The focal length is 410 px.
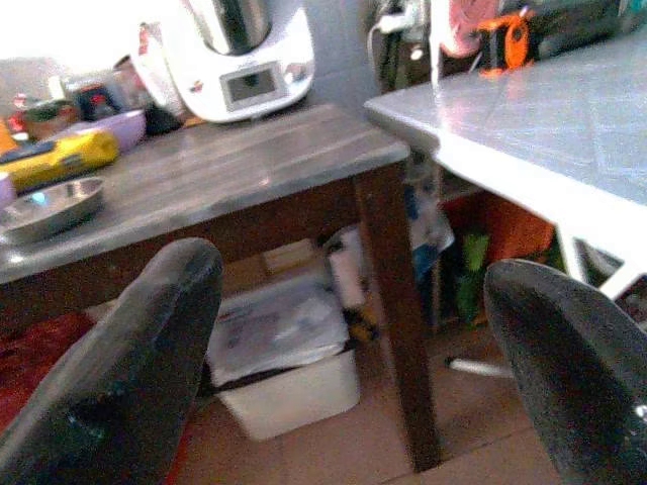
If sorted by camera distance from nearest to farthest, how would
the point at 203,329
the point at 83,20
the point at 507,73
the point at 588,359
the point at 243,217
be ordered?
1. the point at 588,359
2. the point at 203,329
3. the point at 243,217
4. the point at 507,73
5. the point at 83,20

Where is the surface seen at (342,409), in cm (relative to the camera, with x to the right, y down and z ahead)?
(3.6, 42.0, 101.9)

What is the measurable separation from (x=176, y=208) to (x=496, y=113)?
15.92 inches

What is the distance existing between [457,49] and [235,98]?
419 millimetres

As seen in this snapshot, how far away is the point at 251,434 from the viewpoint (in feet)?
3.294

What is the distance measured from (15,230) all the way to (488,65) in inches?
29.44

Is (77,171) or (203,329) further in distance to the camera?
(77,171)

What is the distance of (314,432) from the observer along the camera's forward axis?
39.10 inches

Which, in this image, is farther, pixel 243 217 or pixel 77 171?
pixel 77 171

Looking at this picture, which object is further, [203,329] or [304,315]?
[304,315]

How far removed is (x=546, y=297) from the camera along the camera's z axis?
7.8cm

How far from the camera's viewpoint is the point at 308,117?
724 millimetres

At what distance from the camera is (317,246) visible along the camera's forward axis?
1.099 meters

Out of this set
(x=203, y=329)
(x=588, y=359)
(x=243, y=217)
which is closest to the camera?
(x=588, y=359)

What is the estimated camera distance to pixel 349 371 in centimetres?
94.8

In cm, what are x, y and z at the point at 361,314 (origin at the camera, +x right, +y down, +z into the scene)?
(8.8, 19.0, 106.4)

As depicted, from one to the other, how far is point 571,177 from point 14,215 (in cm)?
64.1

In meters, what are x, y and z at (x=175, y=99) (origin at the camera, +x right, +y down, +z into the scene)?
(-0.363, -0.339, 0.969)

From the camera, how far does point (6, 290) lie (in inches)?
18.41

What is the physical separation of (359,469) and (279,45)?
2.974 feet

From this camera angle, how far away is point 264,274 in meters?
1.065

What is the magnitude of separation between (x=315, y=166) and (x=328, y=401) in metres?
0.700

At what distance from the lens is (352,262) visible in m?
1.011
